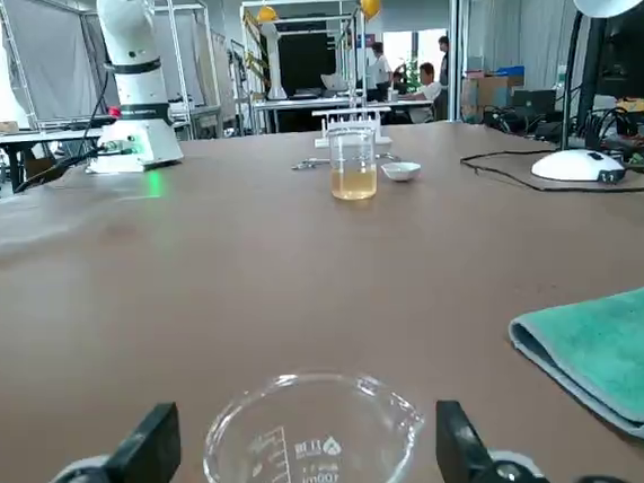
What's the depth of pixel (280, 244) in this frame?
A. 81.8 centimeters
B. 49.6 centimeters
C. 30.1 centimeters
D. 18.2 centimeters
B. 49.6 centimeters
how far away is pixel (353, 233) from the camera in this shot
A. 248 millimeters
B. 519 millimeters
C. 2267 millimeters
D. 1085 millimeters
B. 519 millimeters
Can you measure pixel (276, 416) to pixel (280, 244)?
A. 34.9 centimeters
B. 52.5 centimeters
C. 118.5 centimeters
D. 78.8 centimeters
A. 34.9 centimeters
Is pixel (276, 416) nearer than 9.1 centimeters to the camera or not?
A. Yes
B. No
B. No
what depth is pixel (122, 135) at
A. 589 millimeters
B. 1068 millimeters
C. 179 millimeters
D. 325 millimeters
B. 1068 millimeters
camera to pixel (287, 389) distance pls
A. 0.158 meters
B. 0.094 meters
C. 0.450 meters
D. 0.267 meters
A. 0.158 meters
